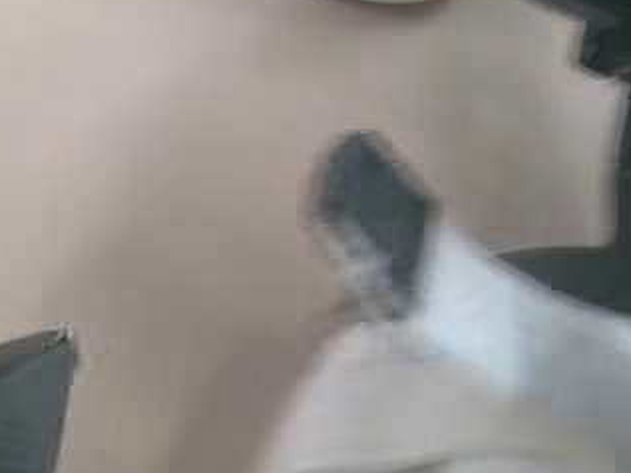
Quick one: depth of the point at (48,406)? Reply in plain English.
Estimated at 3.4 inches.

Range to the point at (401,330)? Reply in plain English.
That's 5.4 inches.

Estimate, in the real 3D scene, the distance from the point at (572,0) to the point at (413,249). Reply in plain English.
They're about 3.2 inches apart.

How far into the scene is the point at (586,30), counting from the camera? Reply in plain English.
Somewhere near 7.9 inches.

